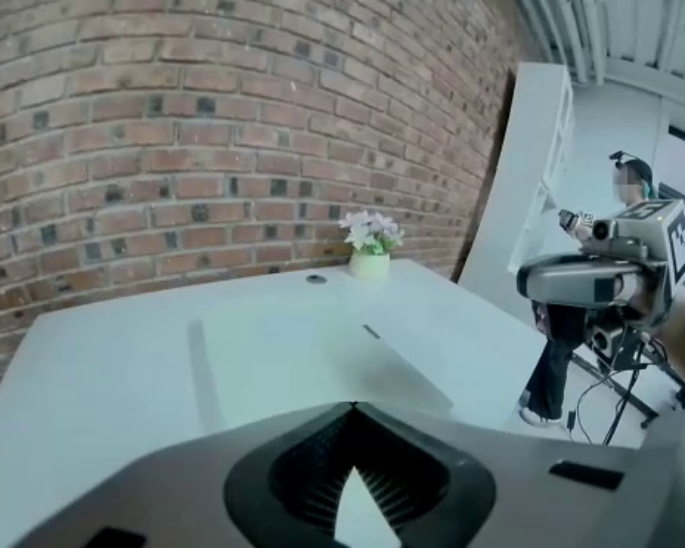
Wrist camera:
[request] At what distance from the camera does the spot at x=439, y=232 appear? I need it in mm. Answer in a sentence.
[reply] Measured from the camera, the spot at x=439, y=232 is 1046mm away.
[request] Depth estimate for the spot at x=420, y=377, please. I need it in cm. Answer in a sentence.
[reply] The spot at x=420, y=377 sits 34.6cm from the camera.
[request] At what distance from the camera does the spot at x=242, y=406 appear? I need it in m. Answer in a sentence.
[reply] The estimated depth of the spot at x=242, y=406 from the camera is 0.260m.
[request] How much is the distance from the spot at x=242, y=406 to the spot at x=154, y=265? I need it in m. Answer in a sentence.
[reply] The spot at x=154, y=265 lies at a distance from the spot at x=242, y=406 of about 0.409m.
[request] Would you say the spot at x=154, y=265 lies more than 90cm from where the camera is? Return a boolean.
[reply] false
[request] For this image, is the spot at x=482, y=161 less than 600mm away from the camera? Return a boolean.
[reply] false
